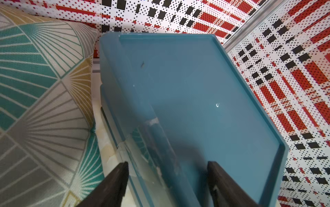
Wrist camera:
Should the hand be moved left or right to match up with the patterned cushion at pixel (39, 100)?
left
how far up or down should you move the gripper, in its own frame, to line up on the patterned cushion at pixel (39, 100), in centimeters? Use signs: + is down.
-3.3
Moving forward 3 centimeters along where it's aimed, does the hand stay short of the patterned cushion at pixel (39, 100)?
yes
